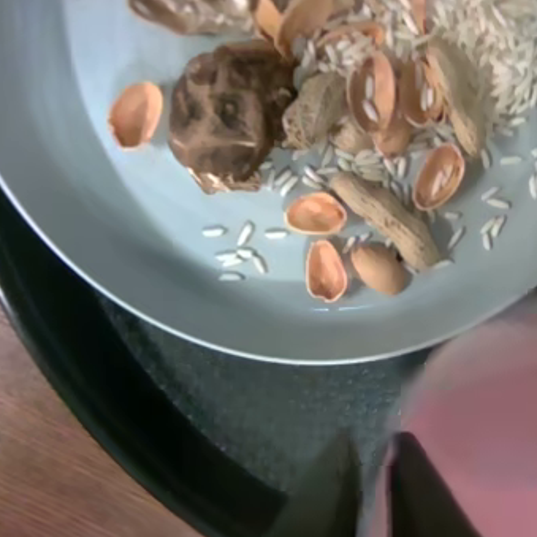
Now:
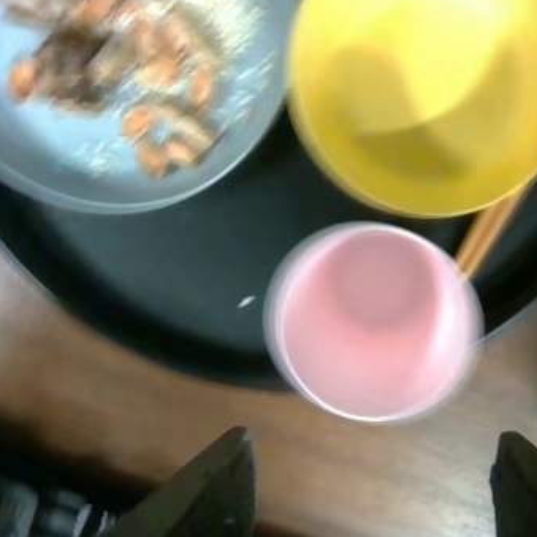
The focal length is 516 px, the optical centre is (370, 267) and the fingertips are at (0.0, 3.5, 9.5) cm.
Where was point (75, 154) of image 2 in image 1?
[198, 240]
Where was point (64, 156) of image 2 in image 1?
[181, 241]
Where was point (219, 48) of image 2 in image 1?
[486, 112]
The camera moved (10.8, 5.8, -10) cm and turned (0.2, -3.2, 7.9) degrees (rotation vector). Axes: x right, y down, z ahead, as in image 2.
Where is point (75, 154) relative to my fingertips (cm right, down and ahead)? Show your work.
Match in image 1: (198, 240)
Lens distortion: small
Corrected for the turn = (198, 240) rotated by (-0.2, 3.2, -7.9) degrees = (227, 264)
Shift in x = 227 - 75 = 152 px
Pixels from centre = 227 - 370 = -143 px
Depth = (focal length × move right - pixels from centre × move ahead) / shift = (516 × 10.8 - (-143) × (-10)) / 152 = (5572.8 - 1430) / 152 = 4142.8 / 152 = 27.3 cm
Right of the camera ≈ -15.8 cm
Down from the camera ≈ -6.0 cm
From the fingertips = (right, down, depth) - fingertips = (-15.8, -6.0, 27.3) - (0.0, 3.5, 9.5) = (-15.8, -9.5, 17.8) cm
Between the fingers? no
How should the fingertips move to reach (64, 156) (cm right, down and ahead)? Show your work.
Match in image 1: (181, 241)
Lens distortion: small
Corrected for the turn = (181, 241) rotated by (-0.2, 3.2, -7.9) degrees = (211, 267)
Shift in x = 211 - 64 = 147 px
Pixels from centre = 211 - 370 = -159 px
Depth = (focal length × move right - pixels from centre × move ahead) / shift = (516 × 10.8 - (-159) × (-10)) / 147 = (5572.8 - 1590) / 147 = 3982.8 / 147 = 27.1 cm
Right of the camera ≈ -16.3 cm
Down from the camera ≈ -5.9 cm
From the fingertips = (right, down, depth) - fingertips = (-16.3, -5.9, 27.1) - (0.0, 3.5, 9.5) = (-16.3, -9.4, 17.6) cm
Between the fingers? no
